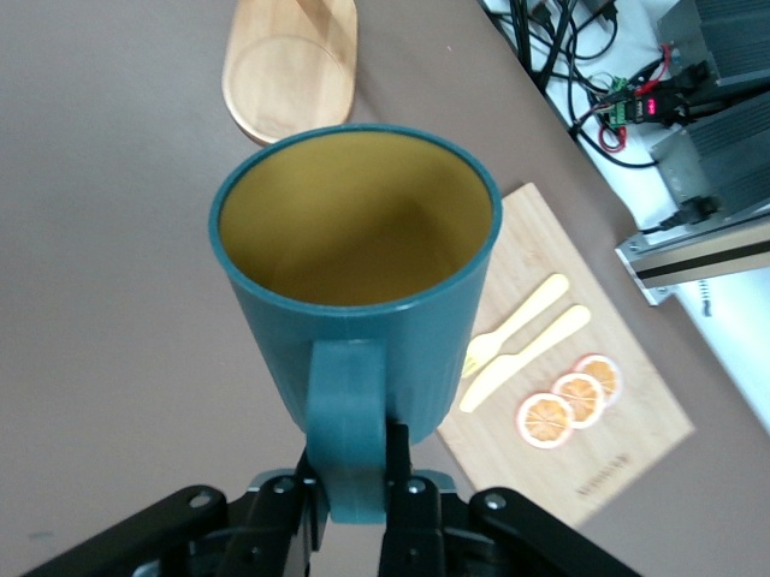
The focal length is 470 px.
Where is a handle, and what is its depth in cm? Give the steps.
Pixel: (345, 393)
Edge pixels: (306, 432), (385, 432)
Apparent size = 385 - 306 = 79 px
Real size: about 1.8 cm
Distance from the camera = focal length * real size / apparent size = 470 * 1.8 / 79 = 10.7 cm
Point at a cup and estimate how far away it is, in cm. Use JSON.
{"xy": [354, 231], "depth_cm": 17.7}
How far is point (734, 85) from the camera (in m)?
0.542
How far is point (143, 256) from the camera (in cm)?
46.5
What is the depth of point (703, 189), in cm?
52.8
